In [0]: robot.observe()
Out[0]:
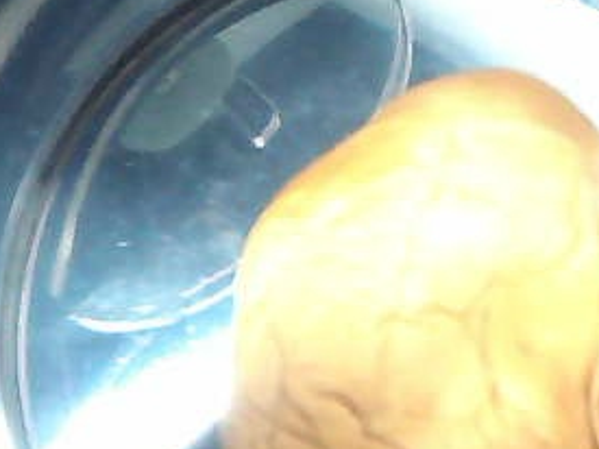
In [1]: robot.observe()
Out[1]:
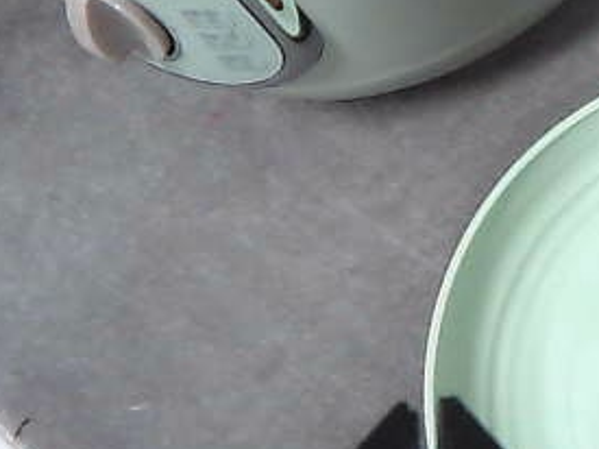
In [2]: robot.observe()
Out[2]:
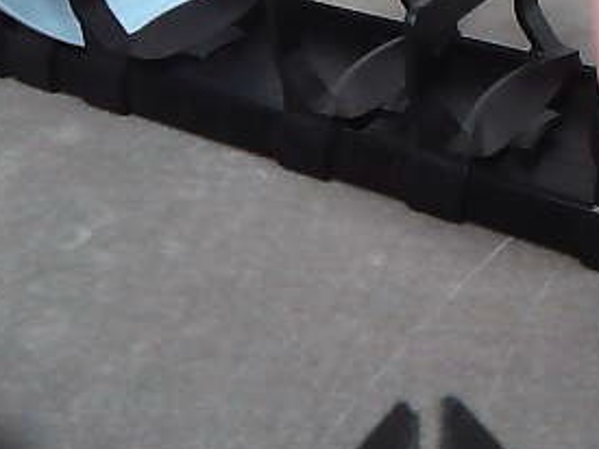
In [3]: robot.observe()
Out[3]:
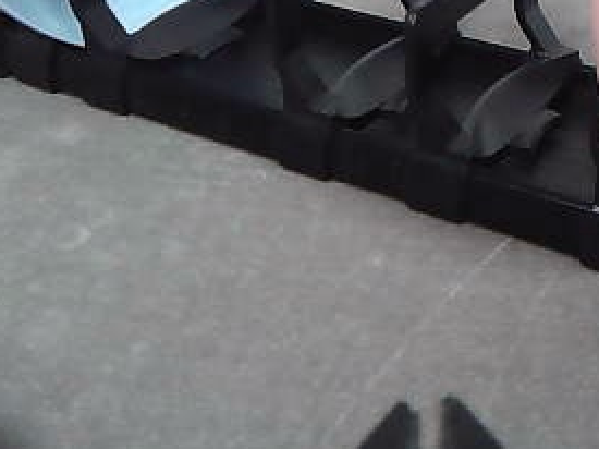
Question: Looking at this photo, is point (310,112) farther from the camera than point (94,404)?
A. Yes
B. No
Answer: A

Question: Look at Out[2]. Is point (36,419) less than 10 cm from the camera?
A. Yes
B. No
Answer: B

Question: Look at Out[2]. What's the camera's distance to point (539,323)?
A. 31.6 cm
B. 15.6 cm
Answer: A

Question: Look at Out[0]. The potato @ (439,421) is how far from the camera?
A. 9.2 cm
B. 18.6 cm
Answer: A

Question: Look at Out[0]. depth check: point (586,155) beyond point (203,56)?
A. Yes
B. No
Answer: B

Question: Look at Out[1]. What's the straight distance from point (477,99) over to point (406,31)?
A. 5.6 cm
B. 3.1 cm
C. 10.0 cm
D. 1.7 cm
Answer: A

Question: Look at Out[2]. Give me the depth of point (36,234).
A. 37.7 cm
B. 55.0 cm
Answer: A

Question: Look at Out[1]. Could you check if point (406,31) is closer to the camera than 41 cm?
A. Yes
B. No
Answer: A

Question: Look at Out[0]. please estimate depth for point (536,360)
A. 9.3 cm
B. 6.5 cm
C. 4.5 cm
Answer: A

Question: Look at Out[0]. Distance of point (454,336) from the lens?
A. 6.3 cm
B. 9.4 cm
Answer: B

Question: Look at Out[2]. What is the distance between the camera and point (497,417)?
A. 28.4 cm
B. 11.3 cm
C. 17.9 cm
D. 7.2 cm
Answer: A

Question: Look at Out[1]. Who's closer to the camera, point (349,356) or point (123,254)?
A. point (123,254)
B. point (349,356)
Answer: B

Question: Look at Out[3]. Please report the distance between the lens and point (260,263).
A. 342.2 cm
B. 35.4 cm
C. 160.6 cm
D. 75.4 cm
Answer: B

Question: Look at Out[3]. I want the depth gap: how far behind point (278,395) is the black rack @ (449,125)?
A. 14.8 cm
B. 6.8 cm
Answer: B

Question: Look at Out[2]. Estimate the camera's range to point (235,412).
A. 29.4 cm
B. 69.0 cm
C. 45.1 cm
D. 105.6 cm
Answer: A

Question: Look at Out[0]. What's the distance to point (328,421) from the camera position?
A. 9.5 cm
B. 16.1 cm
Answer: A

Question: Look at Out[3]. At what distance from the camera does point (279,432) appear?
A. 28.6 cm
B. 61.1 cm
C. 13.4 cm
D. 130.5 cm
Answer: A

